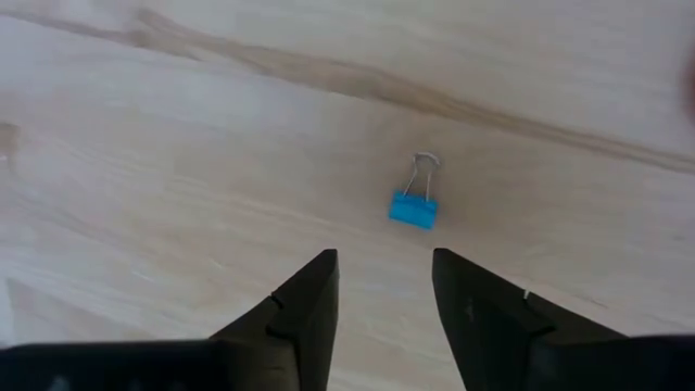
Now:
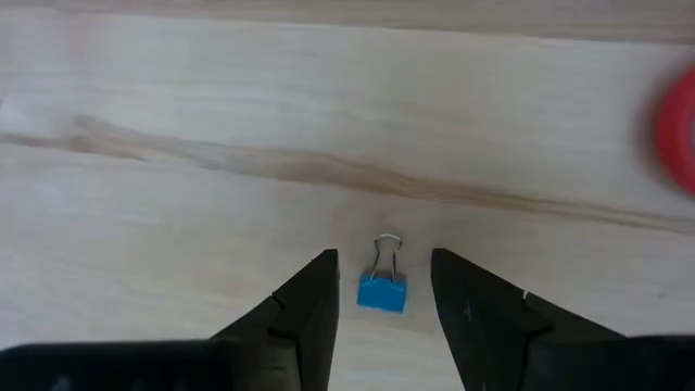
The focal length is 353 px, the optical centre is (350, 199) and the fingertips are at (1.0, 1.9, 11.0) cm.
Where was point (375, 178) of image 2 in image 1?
[421, 98]
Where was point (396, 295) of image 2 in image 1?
[427, 213]
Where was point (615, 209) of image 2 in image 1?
[648, 149]
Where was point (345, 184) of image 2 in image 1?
[392, 101]
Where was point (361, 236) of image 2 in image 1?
[400, 153]
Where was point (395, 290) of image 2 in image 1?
[427, 207]
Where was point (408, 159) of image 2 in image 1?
[456, 81]
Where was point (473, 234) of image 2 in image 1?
[507, 162]
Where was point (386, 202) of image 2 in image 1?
[428, 122]
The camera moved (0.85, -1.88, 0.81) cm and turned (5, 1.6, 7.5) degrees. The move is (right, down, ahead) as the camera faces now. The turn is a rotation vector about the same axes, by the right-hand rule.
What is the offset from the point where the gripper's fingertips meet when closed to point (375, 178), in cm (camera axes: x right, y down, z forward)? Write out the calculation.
Same point in image 1: (421, 98)
Lens distortion: small
With the camera's turn undone = (421, 98) rotated by (-5, -1.6, -7.5) degrees = (398, 123)
Shift in y = 123 - 178 = -55 px
Pixels from centre = 123 - 199 = -76 px
Depth = (focal length * move down - pixels from centre * move ahead) / shift = (353 * (-1.88) - (-76) * 0.81) / (-55) = (-663.64 - (-61.56)) / (-55) = -602.08 / (-55) = 10.9 cm
Right of the camera = (x - centre x) * depth / focal length = (375 - 350) * 10.9 / 353 = 0.8 cm
Down from the camera = (y - centre y) * depth / focal length = (178 - 199) * 10.9 / 353 = -0.6 cm
From the fingertips = (right, down, depth) - fingertips = (0.8, -0.6, 10.9) - (1.0, 1.9, 11.0) = (-0.2, -2.5, -0.1) cm
Is that point where the fingertips would close? no
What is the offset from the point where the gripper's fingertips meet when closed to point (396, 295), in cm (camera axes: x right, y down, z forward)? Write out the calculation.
Same point in image 1: (427, 213)
Lens distortion: small
With the camera's turn undone = (427, 213) rotated by (-5, -1.6, -7.5) degrees = (420, 234)
Shift in y = 234 - 295 = -61 px
Pixels from centre = 234 - 199 = 35 px
Depth = (focal length * move down - pixels from centre * move ahead) / shift = (353 * (-1.88) - 35 * 0.81) / (-61) = (-663.64 - 28.35) / (-61) = -691.99 / (-61) = 11.3 cm
Right of the camera = (x - centre x) * depth / focal length = (396 - 350) * 11.3 / 353 = 1.5 cm
Down from the camera = (y - centre y) * depth / focal length = (295 - 199) * 11.3 / 353 = 3.1 cm
From the fingertips = (right, down, depth) - fingertips = (1.5, 3.1, 11.3) - (1.0, 1.9, 11.0) = (0.5, 1.2, 0.3) cm
Is that point where the fingertips would close? maybe
